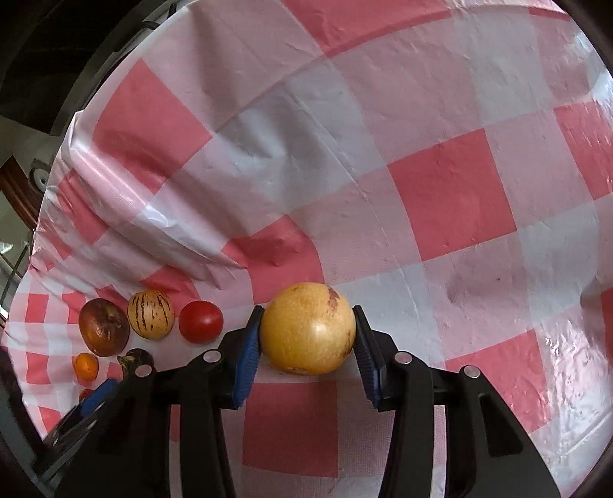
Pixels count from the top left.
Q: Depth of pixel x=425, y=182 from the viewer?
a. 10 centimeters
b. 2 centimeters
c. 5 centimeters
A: a
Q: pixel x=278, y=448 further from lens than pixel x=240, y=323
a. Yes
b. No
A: b
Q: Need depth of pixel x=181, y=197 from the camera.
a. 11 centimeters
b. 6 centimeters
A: a
